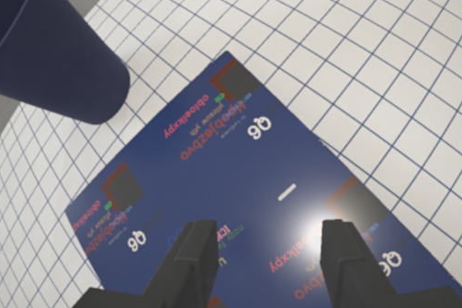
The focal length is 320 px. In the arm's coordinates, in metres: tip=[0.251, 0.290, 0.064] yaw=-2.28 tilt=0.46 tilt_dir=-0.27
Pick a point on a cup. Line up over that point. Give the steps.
Cup: pixel (41, 51)
Going straight down, the gripper lands at: (278, 242)
Offset right in the image ≈ -0.110 m
Offset up in the image ≈ 0.086 m
Image right, in the arm's axes = (cos(yaw), sin(yaw)) = (cos(-2.28), sin(-2.28)) = (-0.651, -0.759)
Image up, in the arm's axes = (-sin(yaw), cos(yaw)) = (0.759, -0.651)
Move = offset right · image right + offset up · image up = -0.110 · (-0.651, -0.759) + 0.086 · (0.759, -0.651) = (0.137, 0.028) m
Target = tip + move = (0.251, 0.290) + (0.137, 0.028) = (0.388, 0.318) m
Distance to move = √(0.137² + 0.028²) = 0.140 m
Lined up before moving (within 0.02 m)? 0.140 ≥ 0.02, so no
